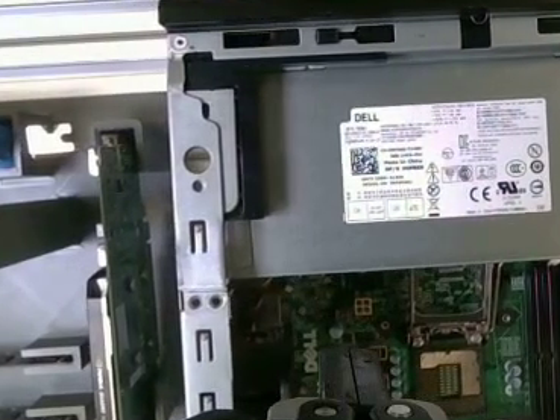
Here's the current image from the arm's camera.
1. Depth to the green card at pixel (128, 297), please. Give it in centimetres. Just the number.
32.5
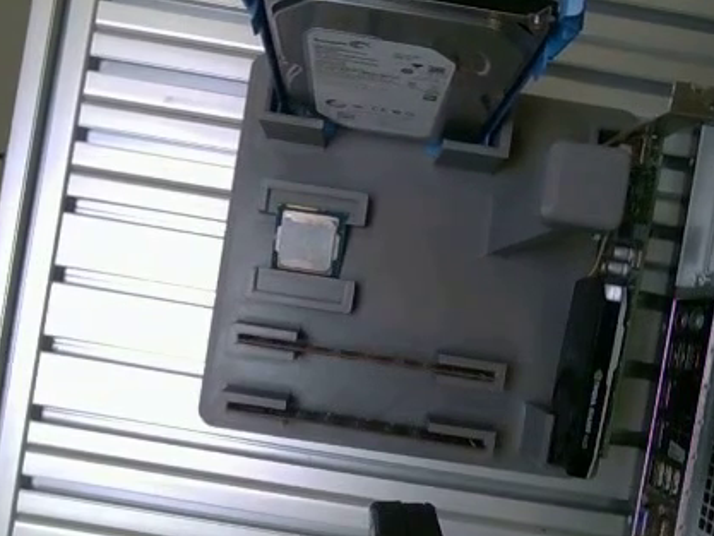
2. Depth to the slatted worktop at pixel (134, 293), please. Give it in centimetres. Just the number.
37.6
